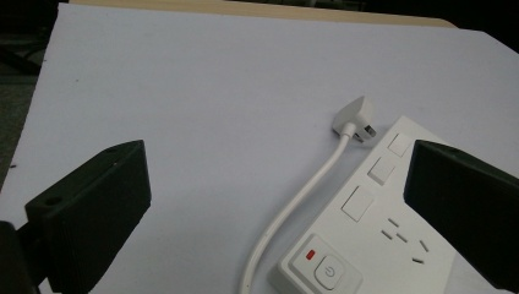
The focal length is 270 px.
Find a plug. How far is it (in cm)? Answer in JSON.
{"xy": [355, 114], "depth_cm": 24.9}
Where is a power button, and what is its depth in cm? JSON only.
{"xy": [328, 272], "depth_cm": 15.4}
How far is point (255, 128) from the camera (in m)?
0.256
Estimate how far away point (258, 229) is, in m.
0.193
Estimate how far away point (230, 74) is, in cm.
30.1
